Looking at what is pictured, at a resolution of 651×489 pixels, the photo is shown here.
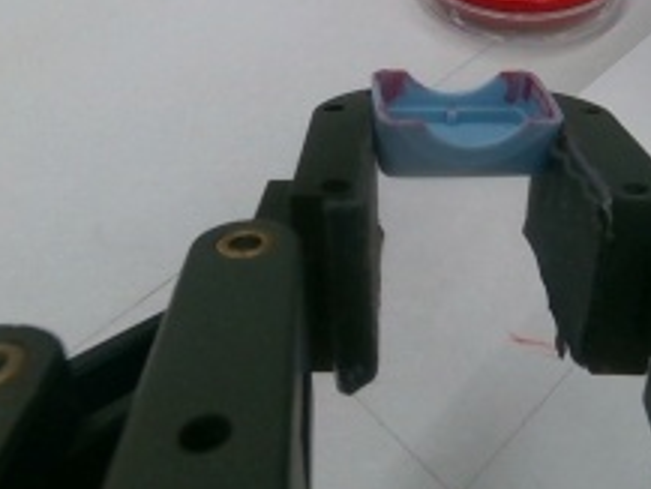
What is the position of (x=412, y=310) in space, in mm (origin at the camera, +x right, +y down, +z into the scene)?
(23, 17, 167)

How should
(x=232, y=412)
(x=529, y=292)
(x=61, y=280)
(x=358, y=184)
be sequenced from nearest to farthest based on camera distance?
(x=232, y=412), (x=358, y=184), (x=529, y=292), (x=61, y=280)

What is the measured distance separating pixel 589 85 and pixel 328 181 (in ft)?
0.521

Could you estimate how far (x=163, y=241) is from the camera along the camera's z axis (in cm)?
19.0

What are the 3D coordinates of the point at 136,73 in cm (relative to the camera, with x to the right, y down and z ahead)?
(-6.5, -6.0, 23.3)

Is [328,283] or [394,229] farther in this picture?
[394,229]

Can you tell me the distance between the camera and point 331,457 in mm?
150

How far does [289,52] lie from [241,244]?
169 mm

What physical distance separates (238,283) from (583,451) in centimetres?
10.8

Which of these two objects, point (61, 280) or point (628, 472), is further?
point (61, 280)

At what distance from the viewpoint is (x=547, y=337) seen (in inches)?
6.22

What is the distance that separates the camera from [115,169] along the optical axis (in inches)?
8.21

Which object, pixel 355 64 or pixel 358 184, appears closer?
pixel 358 184

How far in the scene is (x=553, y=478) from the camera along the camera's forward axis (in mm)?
140

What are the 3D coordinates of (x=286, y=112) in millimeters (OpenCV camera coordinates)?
(-12, -43, 213)

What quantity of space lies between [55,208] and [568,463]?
15.7cm

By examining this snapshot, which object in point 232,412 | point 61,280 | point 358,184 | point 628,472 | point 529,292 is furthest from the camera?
point 61,280

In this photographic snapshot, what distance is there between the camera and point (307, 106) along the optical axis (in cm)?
21.4

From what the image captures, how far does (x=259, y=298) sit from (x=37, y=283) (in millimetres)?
140

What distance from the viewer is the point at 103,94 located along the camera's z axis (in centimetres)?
22.9

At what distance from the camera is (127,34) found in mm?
246

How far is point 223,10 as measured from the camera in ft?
0.814

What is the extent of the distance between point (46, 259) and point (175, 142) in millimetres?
51
